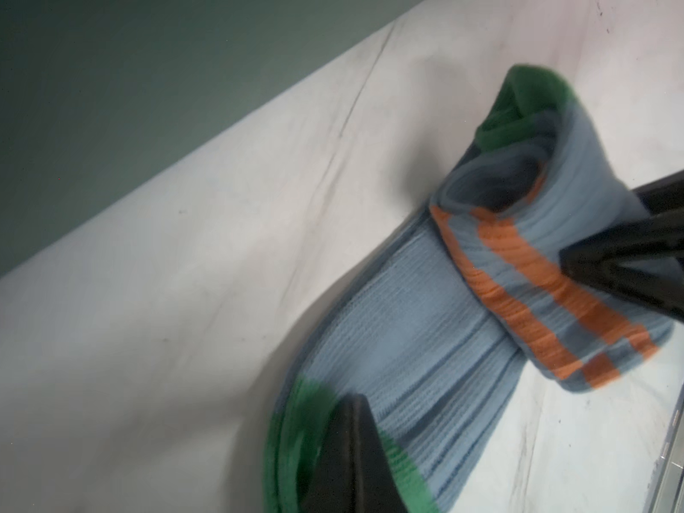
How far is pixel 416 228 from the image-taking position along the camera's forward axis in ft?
0.385

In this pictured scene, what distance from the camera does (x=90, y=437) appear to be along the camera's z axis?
7.4 centimetres

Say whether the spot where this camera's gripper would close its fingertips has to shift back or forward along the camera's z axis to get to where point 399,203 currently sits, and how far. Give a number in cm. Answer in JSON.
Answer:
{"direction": "forward", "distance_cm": 2.1}

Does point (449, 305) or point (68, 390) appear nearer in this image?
point (68, 390)

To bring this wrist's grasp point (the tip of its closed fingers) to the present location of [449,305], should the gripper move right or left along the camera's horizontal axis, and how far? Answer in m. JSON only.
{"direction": "right", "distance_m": 0.042}

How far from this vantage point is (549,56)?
6.84 inches

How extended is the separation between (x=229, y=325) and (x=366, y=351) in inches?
1.81

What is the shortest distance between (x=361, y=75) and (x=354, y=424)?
0.376 feet

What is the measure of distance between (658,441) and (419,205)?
260 millimetres

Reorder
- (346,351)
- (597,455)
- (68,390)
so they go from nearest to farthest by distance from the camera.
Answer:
(68,390)
(346,351)
(597,455)

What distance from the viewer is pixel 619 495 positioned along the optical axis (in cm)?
17.6

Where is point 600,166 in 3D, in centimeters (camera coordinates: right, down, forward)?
(7.9, -2.6, 8.4)

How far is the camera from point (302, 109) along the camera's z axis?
0.330 ft

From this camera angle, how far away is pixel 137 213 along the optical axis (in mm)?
79

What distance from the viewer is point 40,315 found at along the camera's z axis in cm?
7.1

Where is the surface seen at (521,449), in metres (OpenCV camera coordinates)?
(0.088, 0.088, 0.140)

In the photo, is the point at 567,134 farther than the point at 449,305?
No

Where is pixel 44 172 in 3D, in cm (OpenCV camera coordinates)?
(-7.1, -1.9, 7.1)

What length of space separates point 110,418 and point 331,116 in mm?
106

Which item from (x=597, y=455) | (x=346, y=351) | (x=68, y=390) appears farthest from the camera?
(x=597, y=455)

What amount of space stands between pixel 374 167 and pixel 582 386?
0.116m

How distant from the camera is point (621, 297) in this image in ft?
0.336

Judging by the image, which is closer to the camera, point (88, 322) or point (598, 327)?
point (88, 322)

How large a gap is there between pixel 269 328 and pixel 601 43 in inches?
11.87

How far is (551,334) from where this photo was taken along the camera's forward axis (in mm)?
113

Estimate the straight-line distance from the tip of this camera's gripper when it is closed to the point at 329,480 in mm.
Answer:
32

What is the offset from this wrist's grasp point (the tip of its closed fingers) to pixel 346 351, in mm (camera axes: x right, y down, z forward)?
(-1, -19, 4)
